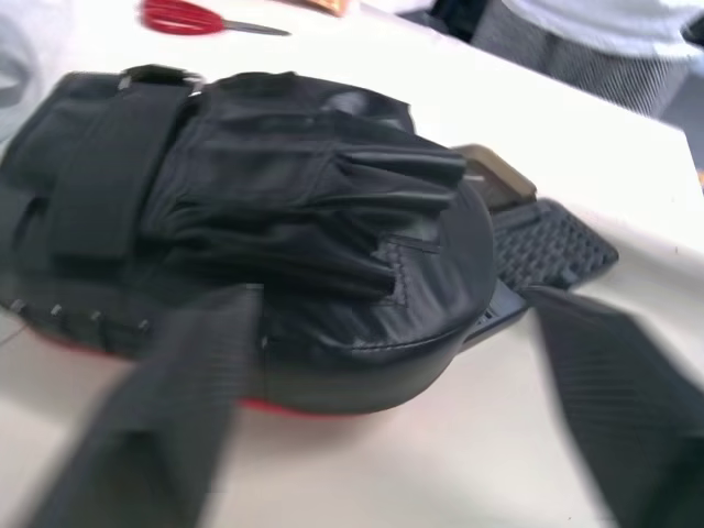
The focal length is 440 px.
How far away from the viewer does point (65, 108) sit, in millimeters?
It's 181 millimeters away.
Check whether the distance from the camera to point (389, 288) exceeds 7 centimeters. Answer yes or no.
Yes
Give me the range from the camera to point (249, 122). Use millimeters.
The depth is 179 millimeters.
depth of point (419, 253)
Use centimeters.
Its depth is about 17.3 centimeters.
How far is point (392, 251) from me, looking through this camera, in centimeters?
It's 16.6 centimeters away.
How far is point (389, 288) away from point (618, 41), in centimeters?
73.7 centimeters
